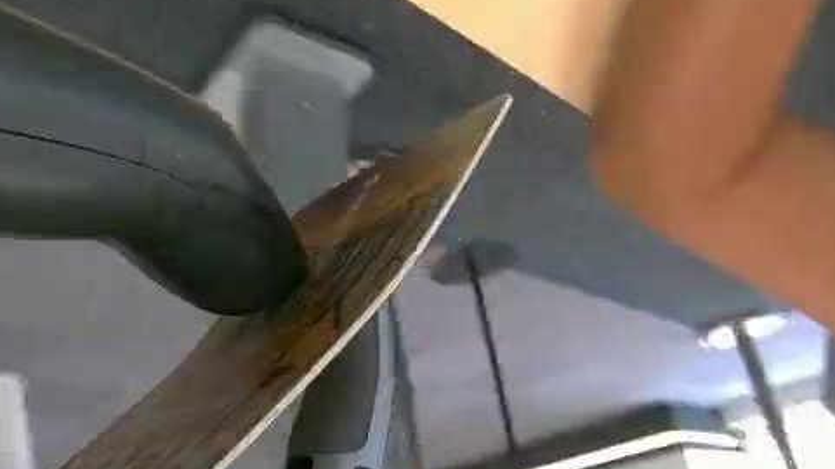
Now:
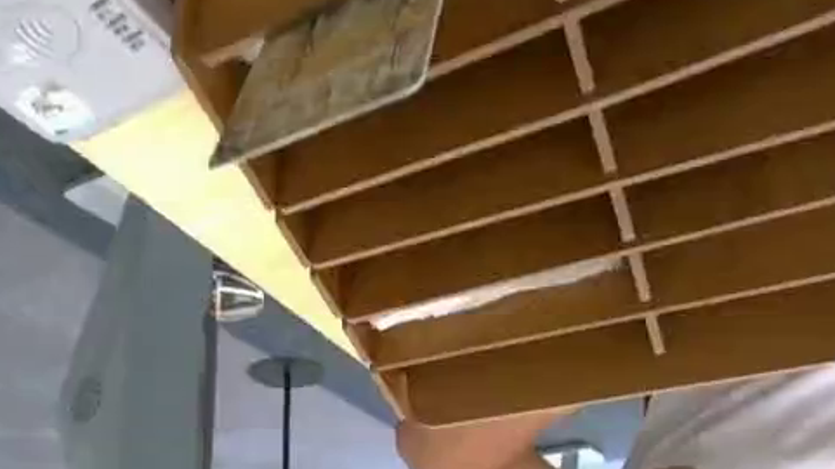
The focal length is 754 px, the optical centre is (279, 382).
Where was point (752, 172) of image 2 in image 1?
out of view
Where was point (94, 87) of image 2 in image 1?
out of view
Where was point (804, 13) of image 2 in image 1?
out of view
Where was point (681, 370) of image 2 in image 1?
out of view
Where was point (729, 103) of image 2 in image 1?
out of view
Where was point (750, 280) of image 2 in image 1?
out of view
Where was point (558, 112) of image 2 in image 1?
out of view
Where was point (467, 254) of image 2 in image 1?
out of view
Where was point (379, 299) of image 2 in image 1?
out of view
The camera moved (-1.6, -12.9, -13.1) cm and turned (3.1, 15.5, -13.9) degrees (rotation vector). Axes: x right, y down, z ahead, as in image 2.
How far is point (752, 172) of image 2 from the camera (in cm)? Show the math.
Same point in image 1: out of view, so can't triangulate
Depth ≈ 21.4 cm
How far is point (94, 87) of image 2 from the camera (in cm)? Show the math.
Same point in image 1: out of view, so can't triangulate
Depth ≈ 27.8 cm
